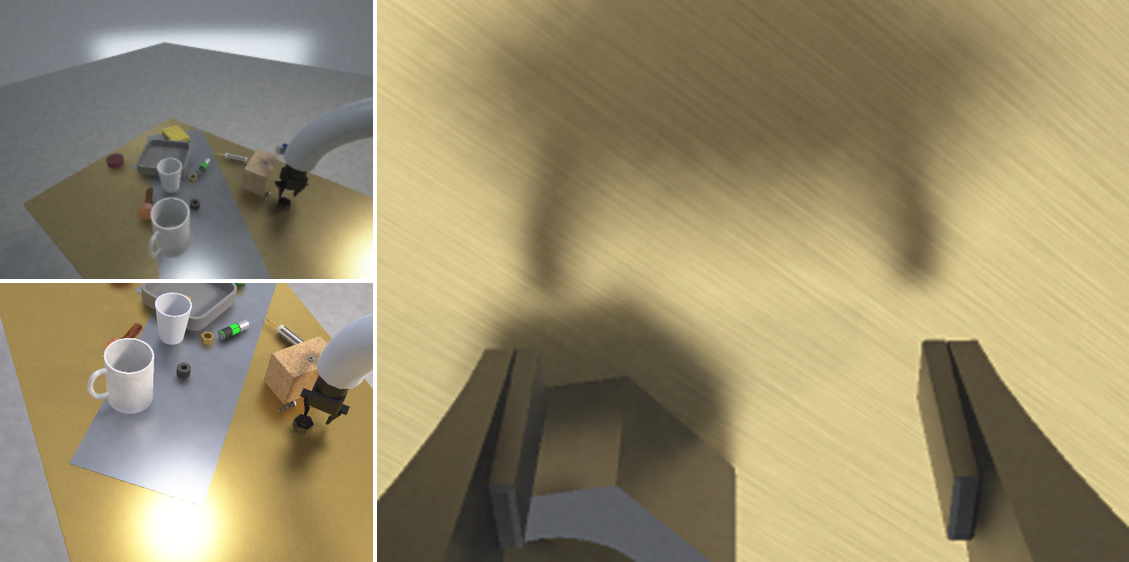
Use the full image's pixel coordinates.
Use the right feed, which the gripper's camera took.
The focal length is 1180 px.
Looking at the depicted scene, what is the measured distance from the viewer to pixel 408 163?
0.115 meters

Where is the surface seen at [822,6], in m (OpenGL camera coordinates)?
(0.006, 0.025, -0.107)

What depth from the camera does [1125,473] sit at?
14.2 cm

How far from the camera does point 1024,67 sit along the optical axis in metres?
0.111

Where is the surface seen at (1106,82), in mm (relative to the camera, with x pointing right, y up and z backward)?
(33, 19, -112)

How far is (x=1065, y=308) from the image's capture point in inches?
5.02

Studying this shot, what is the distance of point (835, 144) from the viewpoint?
11.5 cm

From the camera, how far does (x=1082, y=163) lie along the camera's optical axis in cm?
11.7

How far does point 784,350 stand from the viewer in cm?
13.0

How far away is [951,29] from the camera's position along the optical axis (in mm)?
108

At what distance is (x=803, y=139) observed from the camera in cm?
11.5
